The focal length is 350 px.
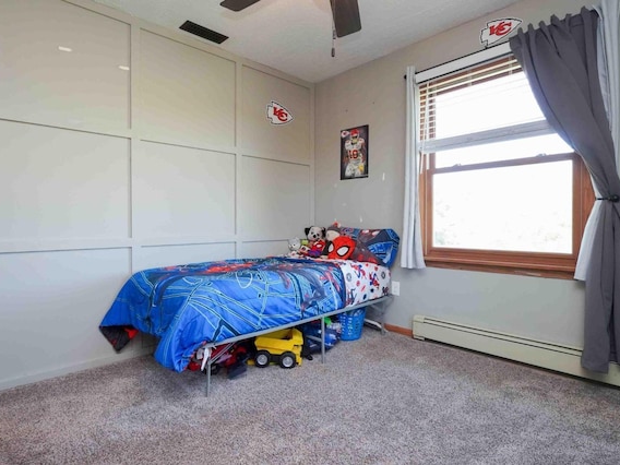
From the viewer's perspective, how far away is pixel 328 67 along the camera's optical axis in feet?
12.2

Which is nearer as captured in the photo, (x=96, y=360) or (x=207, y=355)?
(x=207, y=355)

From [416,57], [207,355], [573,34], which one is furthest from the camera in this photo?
[416,57]

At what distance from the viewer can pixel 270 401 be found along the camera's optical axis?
2.05 meters

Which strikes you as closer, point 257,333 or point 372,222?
point 257,333

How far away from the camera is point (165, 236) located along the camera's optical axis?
2.90 metres

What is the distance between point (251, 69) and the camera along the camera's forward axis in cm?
351

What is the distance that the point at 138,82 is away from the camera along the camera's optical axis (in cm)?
272

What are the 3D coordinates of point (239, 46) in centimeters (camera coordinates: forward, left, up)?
(321, 65, 171)

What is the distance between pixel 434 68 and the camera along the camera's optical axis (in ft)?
10.0

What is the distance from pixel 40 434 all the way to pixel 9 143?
1749mm

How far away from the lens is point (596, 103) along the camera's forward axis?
2.30m

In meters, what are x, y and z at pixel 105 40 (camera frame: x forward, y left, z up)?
(2.54, 1.52, 1.42)

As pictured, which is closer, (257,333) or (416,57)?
(257,333)

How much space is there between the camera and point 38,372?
228 cm

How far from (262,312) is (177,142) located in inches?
66.1

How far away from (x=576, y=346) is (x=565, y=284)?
42 centimetres

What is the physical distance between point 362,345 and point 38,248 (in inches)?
100

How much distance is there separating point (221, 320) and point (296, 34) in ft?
8.10

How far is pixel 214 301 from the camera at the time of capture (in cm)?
203

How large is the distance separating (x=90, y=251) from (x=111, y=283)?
285 millimetres

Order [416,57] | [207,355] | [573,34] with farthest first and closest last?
[416,57] → [573,34] → [207,355]

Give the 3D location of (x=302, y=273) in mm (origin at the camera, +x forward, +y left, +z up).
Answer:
(2607, 56, -304)
